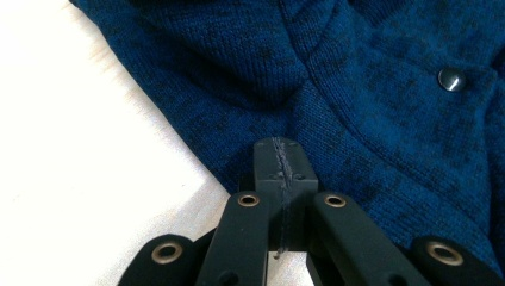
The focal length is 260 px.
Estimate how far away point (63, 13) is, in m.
0.137
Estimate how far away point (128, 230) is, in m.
0.106
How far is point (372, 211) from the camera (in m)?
0.089
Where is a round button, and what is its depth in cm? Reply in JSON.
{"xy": [451, 79], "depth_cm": 12.8}
